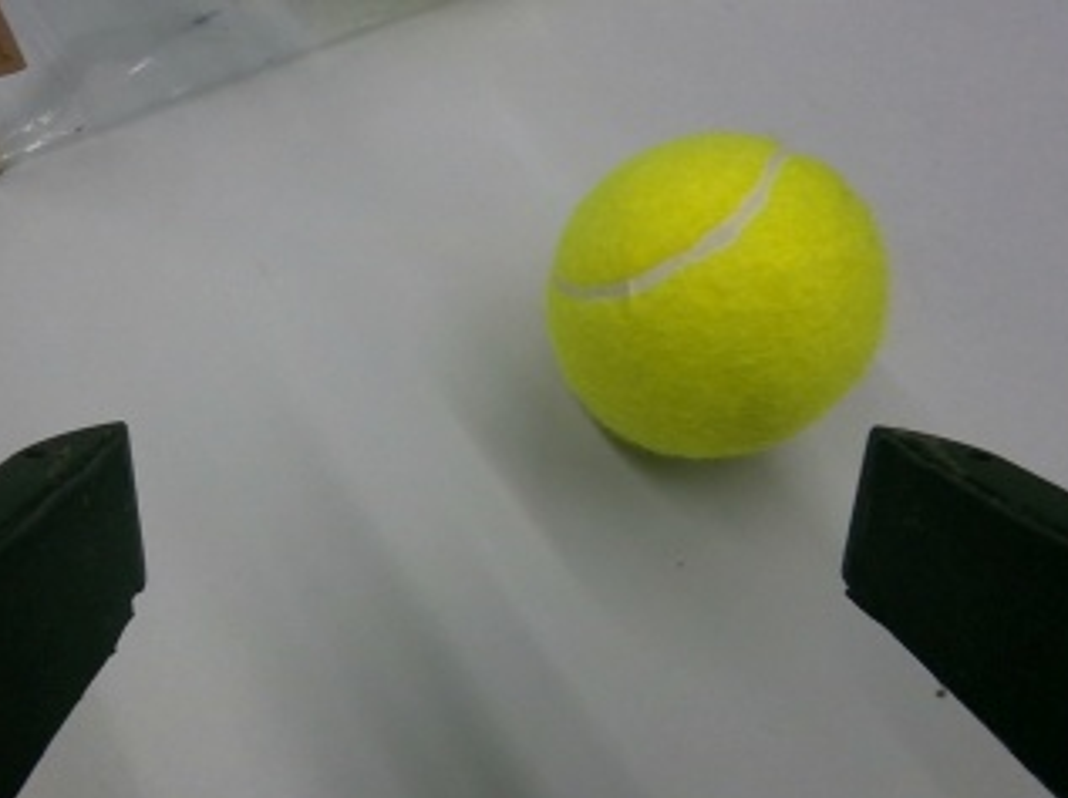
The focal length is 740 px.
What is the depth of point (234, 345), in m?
0.191
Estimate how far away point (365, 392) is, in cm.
18.4
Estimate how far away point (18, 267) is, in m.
0.205
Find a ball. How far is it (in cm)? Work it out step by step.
Pixel: (719, 294)
Edges: (547, 294), (887, 294)
Apparent span = 887 - 547 = 340 px
True span ≈ 6.2 cm
Distance = focal length * true span / apparent span = 740 * 6.2 / 340 = 13.5 cm
